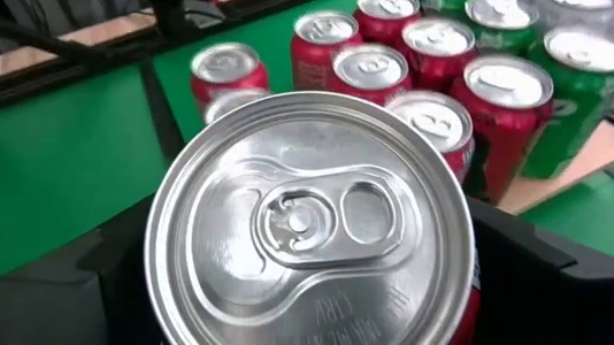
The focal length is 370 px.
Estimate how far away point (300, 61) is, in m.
0.321
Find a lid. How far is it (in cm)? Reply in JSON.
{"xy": [309, 251], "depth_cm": 5.9}
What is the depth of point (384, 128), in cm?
7.1
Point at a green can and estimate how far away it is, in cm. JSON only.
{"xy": [585, 61], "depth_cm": 26.1}
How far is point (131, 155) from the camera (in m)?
0.471
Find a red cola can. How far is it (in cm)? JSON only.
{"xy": [504, 87], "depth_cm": 25.0}
